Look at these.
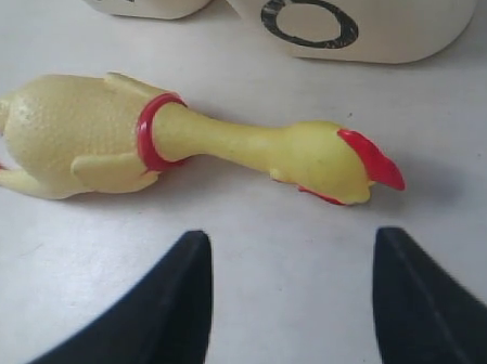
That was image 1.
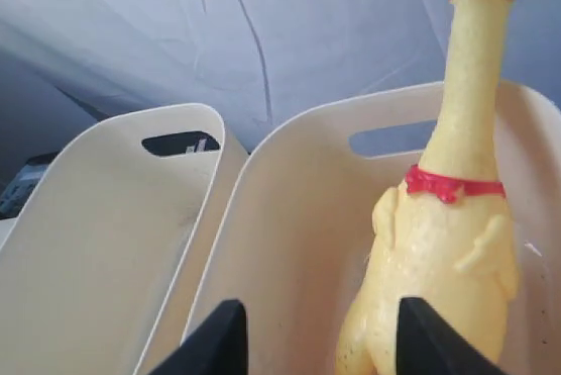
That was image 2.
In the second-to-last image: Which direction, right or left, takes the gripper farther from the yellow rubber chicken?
right

